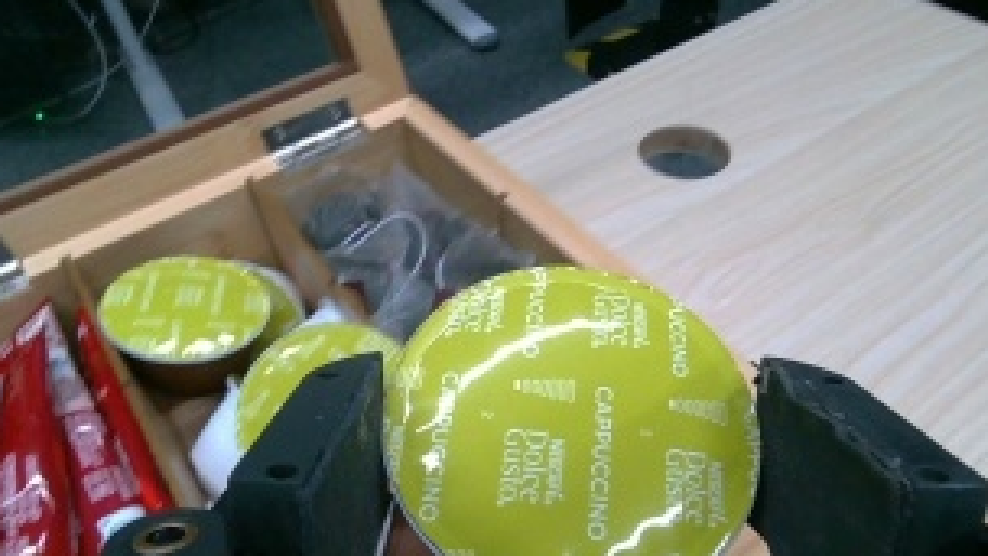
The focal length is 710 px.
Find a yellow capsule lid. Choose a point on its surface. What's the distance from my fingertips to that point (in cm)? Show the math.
Where the fingertips would meet: at (570, 421), depth ~ 11.4 cm
Yellow capsule lid: at (573, 424), depth ~ 8.3 cm
Forward = object depth - fingertip depth = 8.3 - 11.4 = -3.1 cm
Right of the fingertips ~ -0.2 cm
Down from the fingertips ~ -0.2 cm
Total distance = sqrt(forward**2 + right**2 + down**2) = sqrt((-3.1)**2 + (-0.2)**2 + (-0.2)**2) = 3.1 cm
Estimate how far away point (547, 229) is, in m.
0.243
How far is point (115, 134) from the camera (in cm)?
166.0
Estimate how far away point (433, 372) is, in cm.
8.9
